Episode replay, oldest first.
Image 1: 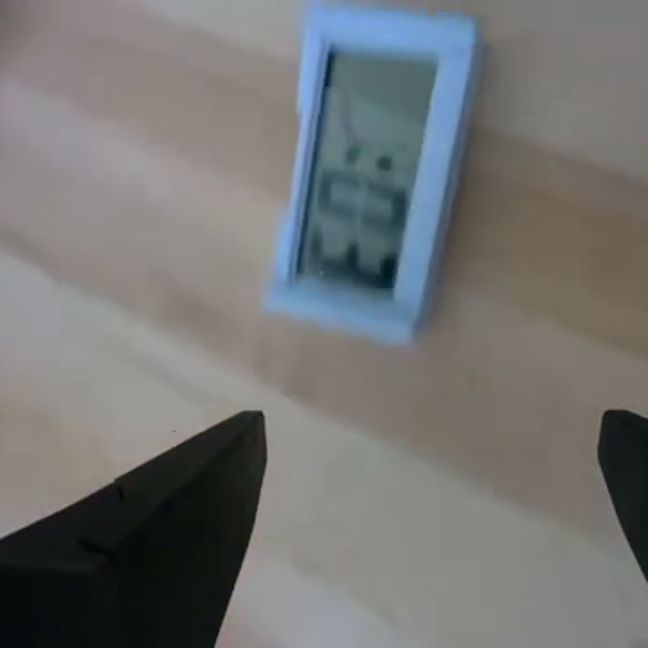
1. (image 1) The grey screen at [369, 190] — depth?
around 0.112 m
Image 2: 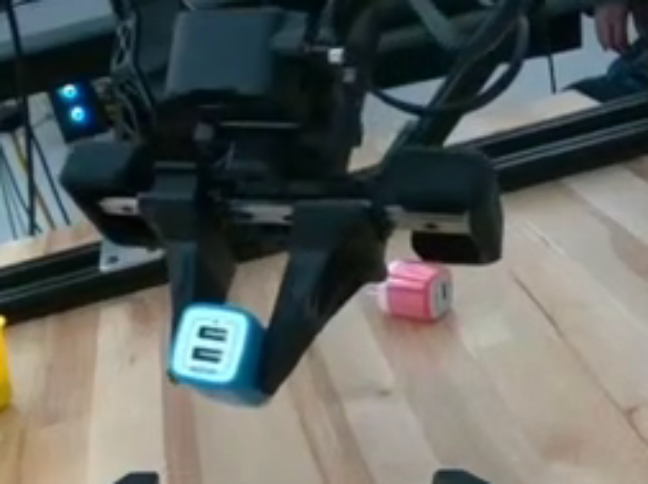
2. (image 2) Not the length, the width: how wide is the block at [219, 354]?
around 0.034 m
